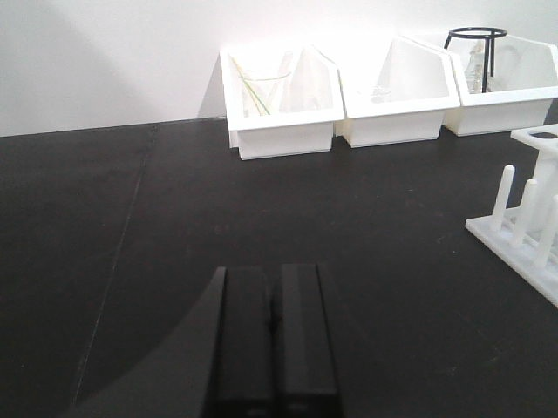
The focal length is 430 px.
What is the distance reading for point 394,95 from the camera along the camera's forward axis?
0.755 metres

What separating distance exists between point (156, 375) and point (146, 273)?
0.346 meters

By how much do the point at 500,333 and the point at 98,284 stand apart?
33.1 centimetres

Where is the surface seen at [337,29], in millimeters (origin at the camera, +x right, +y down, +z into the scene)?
(120, -281, 751)

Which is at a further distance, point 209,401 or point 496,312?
point 496,312

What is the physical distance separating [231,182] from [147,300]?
8.59 inches

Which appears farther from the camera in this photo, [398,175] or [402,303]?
[398,175]

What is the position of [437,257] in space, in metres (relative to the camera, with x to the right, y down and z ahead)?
(0.154, 0.062, 0.394)

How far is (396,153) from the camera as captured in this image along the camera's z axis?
1.953 ft

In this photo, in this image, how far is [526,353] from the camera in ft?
0.971

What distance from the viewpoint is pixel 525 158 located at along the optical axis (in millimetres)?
560

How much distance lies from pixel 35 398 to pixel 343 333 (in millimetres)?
288

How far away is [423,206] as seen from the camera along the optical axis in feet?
1.545

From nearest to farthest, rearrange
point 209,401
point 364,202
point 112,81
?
point 209,401 → point 364,202 → point 112,81

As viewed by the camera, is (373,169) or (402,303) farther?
(373,169)

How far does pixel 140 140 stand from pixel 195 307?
0.647m

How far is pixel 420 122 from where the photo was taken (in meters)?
0.611

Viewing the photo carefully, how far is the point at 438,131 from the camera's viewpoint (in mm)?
625

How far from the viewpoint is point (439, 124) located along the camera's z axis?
24.31 inches

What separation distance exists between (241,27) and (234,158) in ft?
0.839

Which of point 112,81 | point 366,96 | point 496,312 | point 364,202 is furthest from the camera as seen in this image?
point 366,96

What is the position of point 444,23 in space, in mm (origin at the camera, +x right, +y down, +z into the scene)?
(312, -297, 770)

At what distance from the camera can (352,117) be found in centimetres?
57.5
